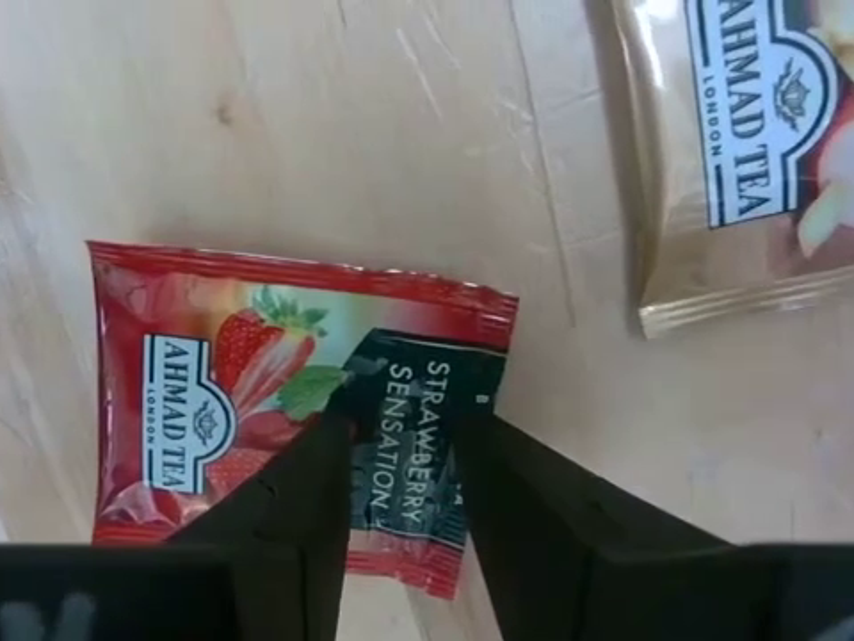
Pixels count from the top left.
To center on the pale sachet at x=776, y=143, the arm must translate right.
